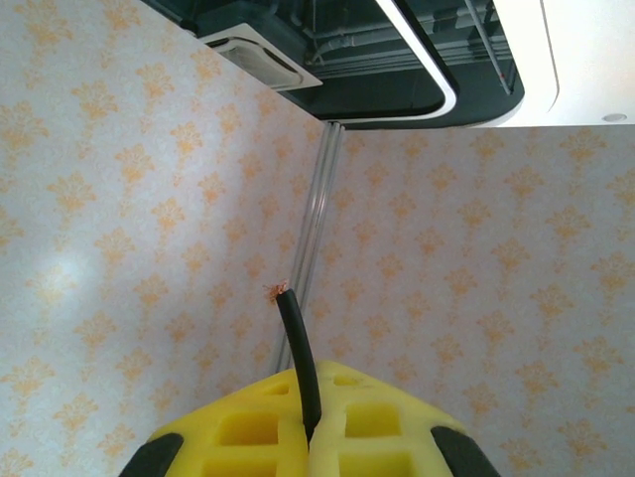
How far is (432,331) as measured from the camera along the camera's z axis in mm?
713

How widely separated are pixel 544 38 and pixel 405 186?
6.508ft

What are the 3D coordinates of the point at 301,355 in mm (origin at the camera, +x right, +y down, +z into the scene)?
(-2, 24, 80)

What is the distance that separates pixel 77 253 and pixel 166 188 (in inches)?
6.25

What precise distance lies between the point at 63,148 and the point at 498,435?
76.9cm

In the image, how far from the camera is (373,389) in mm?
76

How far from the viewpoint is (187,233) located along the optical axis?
65.4 cm

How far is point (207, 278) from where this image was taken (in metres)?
0.70

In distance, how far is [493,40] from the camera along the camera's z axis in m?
2.51

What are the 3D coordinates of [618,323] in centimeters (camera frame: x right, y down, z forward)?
(44.0, 12.1, 55.6)

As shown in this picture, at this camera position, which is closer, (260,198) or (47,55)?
(47,55)

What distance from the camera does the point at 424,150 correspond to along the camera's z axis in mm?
765

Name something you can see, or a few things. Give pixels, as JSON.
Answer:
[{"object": "black cable", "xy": [298, 358]}]

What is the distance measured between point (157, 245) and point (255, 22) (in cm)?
269.6

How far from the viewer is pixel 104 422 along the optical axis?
59.3cm

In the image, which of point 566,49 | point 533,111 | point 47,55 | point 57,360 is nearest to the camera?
point 47,55

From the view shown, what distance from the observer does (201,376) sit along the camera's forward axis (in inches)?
28.62

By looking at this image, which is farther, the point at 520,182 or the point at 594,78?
the point at 594,78
